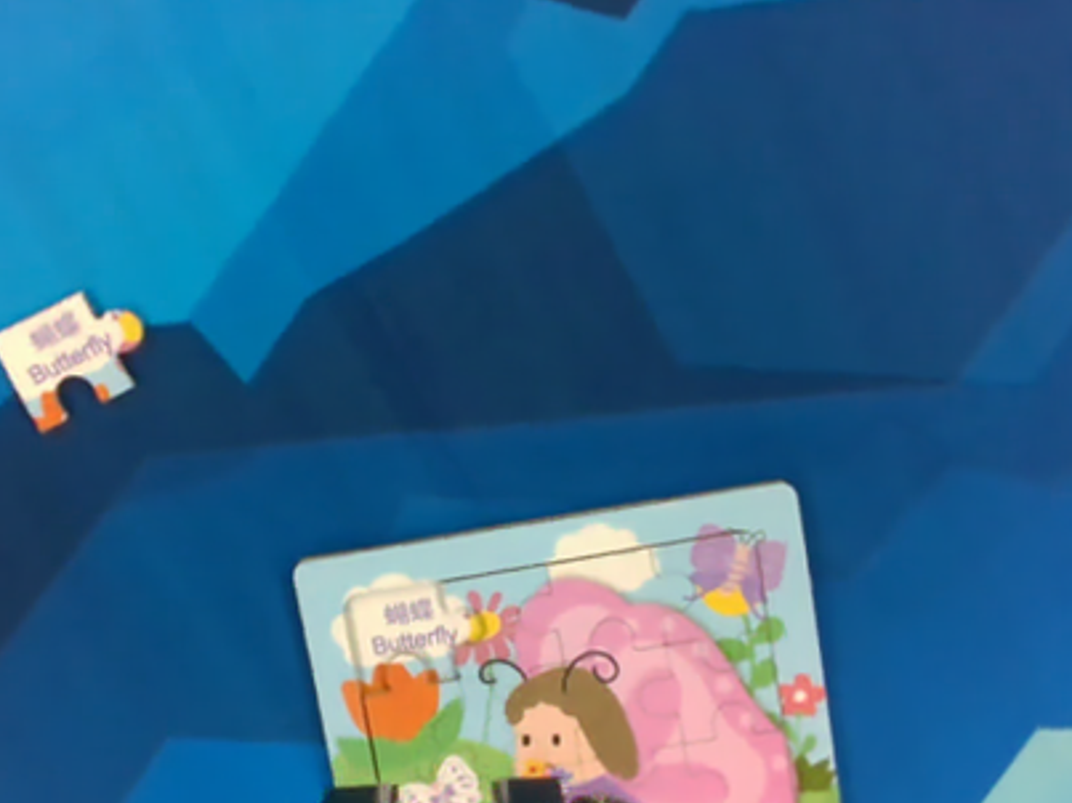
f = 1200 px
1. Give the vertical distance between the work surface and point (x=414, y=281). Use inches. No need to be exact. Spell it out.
zero inches
